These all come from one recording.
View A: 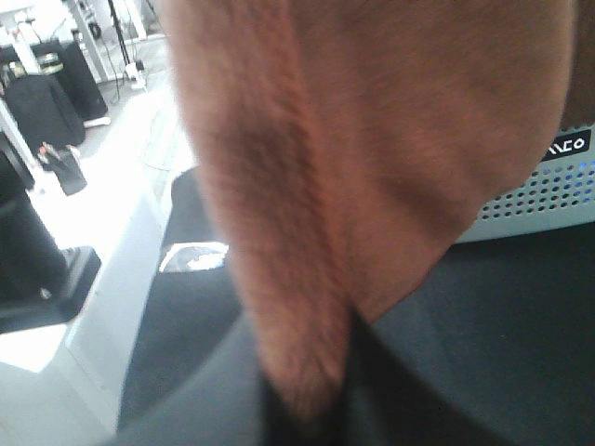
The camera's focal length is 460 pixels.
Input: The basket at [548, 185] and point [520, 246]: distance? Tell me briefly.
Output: About 6.9 cm apart.
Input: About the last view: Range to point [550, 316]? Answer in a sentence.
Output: It's 41.7 cm away.
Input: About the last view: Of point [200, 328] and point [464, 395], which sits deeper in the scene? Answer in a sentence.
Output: I think point [200, 328].
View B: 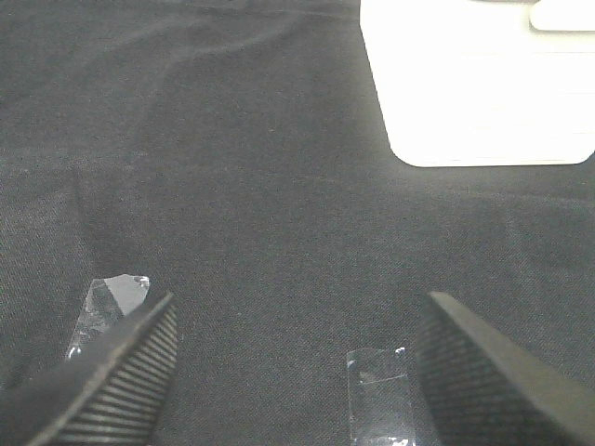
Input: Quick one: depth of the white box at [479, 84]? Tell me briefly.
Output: 38.5 cm.
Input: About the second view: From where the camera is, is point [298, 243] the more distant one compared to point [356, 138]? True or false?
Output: False
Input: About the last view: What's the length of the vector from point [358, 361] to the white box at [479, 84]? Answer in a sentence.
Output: I get 24.2 cm.
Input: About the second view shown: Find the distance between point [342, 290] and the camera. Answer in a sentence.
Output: The depth is 36.7 cm.
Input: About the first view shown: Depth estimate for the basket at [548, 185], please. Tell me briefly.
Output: Maybe 46.5 cm.
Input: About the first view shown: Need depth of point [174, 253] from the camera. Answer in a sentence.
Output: The camera is 60.9 cm from point [174, 253].
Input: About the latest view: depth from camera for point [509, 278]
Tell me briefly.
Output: Close to 38.3 cm.
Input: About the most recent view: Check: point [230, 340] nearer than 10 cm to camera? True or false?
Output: False
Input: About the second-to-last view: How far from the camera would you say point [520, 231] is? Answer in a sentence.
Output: That's 49.6 cm.
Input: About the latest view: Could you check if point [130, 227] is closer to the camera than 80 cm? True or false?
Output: True
